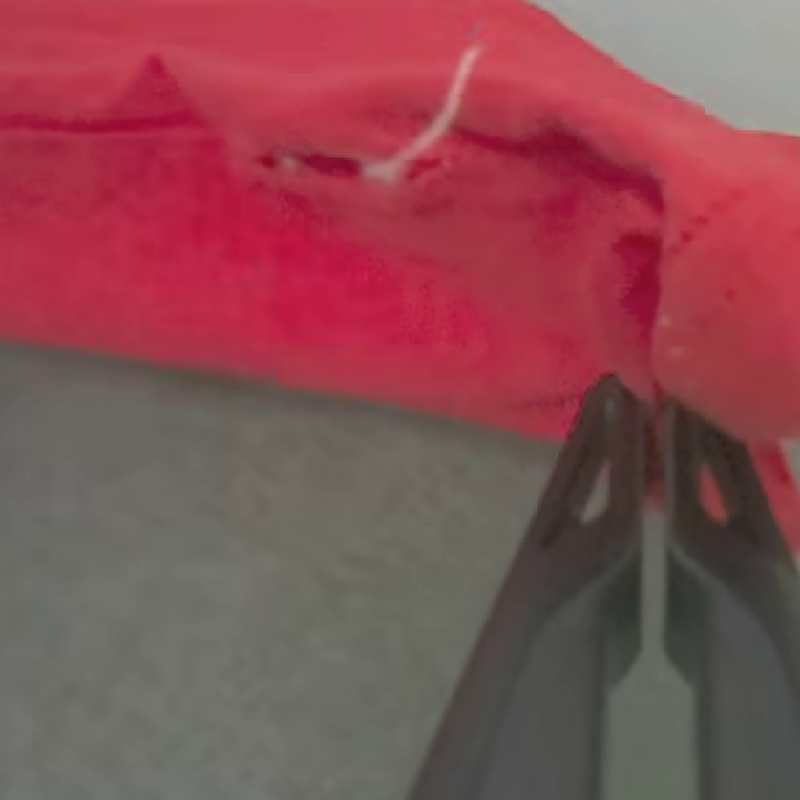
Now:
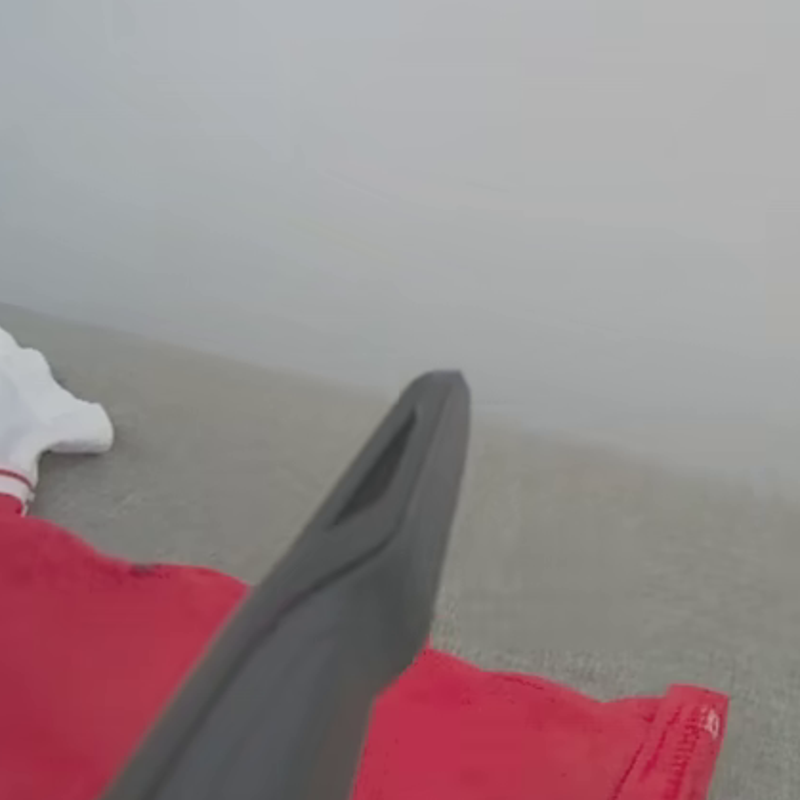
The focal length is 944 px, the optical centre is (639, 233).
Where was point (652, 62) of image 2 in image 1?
out of view
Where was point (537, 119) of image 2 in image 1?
out of view
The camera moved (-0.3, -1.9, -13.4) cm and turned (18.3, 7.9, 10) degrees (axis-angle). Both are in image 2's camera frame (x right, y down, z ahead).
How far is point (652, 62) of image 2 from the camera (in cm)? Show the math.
Same point in image 1: out of view, so can't triangulate
Depth by eye ≈ 52.0 cm
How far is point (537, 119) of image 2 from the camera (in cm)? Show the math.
Same point in image 1: out of view, so can't triangulate
Depth by eye ≈ 55.2 cm
